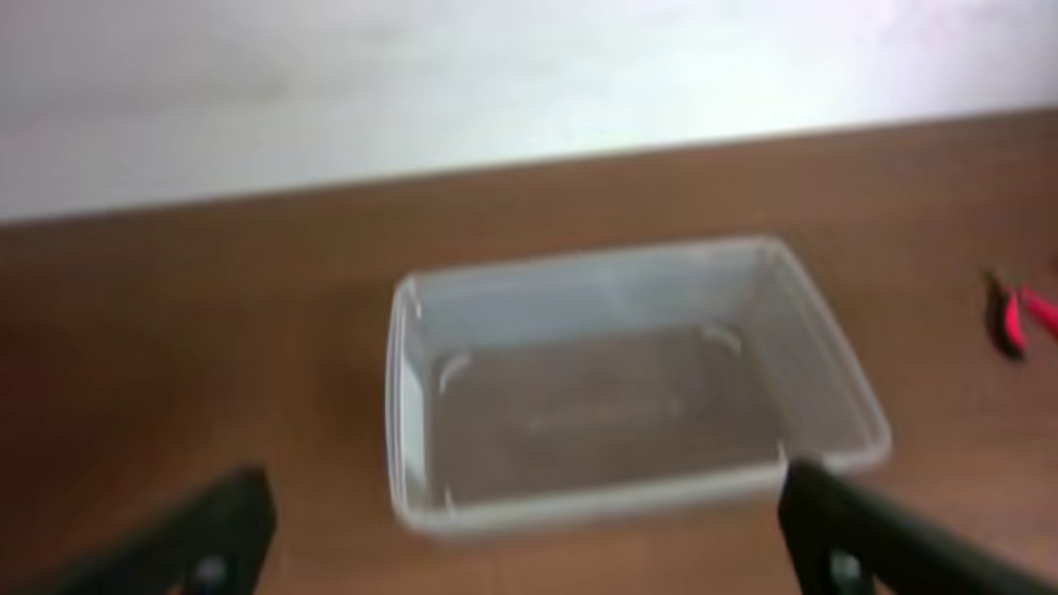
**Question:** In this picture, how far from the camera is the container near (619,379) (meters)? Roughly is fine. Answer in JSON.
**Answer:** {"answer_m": 0.47}

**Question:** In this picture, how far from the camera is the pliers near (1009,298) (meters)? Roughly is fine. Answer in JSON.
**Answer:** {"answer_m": 0.52}

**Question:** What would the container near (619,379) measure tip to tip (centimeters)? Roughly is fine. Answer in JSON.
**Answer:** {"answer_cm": 32}

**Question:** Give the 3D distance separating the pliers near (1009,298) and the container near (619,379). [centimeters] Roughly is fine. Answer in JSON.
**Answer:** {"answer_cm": 40}

